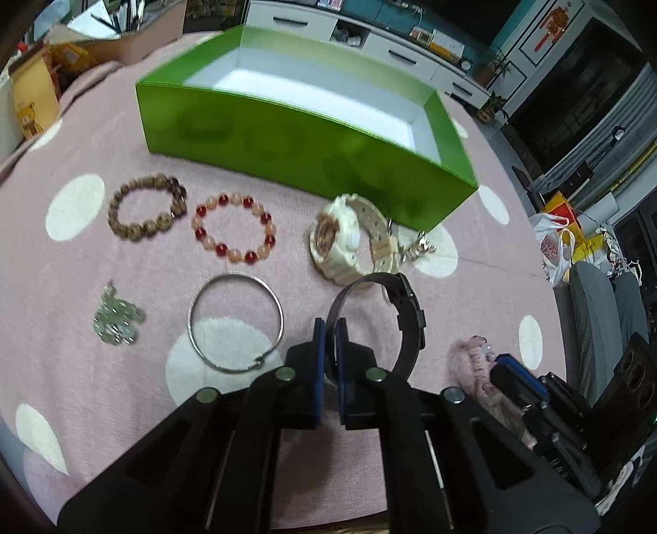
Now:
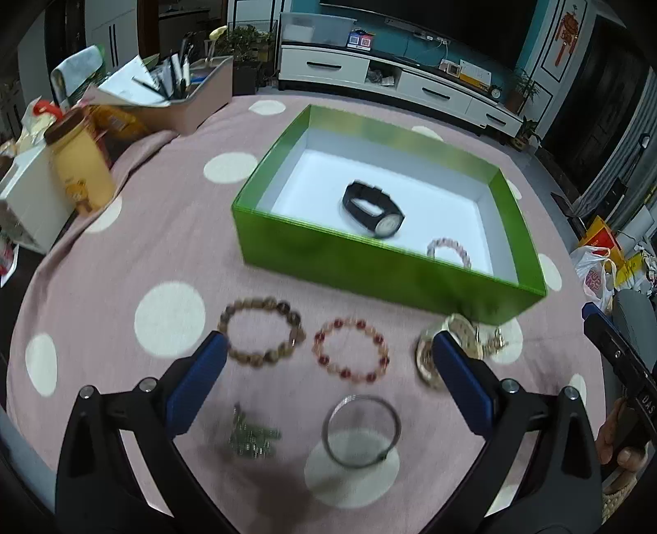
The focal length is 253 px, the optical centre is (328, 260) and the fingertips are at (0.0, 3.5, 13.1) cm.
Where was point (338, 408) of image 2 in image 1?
[208, 289]
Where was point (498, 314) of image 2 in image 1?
[422, 218]
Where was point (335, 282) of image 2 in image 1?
[233, 164]
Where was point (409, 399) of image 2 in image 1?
[298, 289]
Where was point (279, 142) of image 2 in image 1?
[199, 44]
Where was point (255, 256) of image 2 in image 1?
[156, 140]
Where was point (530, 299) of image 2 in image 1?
[457, 193]
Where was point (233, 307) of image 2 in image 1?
[127, 186]
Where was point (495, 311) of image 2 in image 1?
[419, 213]
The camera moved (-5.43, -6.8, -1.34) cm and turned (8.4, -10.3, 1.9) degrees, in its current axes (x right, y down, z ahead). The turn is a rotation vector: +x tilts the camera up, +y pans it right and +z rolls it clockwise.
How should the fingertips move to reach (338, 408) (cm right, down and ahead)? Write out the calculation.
Same point in image 1: (208, 289)
Lens distortion: too large to triangulate
Depth ≈ 16.5 cm
Right of the camera ≈ 0.7 cm
Down from the camera ≈ 11.1 cm
Offset = (right, down, depth) - fingertips = (0.7, 11.1, 16.5) - (0.0, 3.5, 13.1) = (0.7, 7.6, 3.4) cm
Between the fingers? no
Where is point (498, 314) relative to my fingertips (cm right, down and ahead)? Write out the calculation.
Same point in image 1: (422, 218)
Lens distortion: too large to triangulate
Depth ≈ 20.1 cm
Right of the camera ≈ 16.6 cm
Down from the camera ≈ 5.3 cm
Offset = (right, down, depth) - fingertips = (16.6, 5.3, 20.1) - (0.0, 3.5, 13.1) = (16.6, 1.8, 7.0) cm
Between the fingers? no
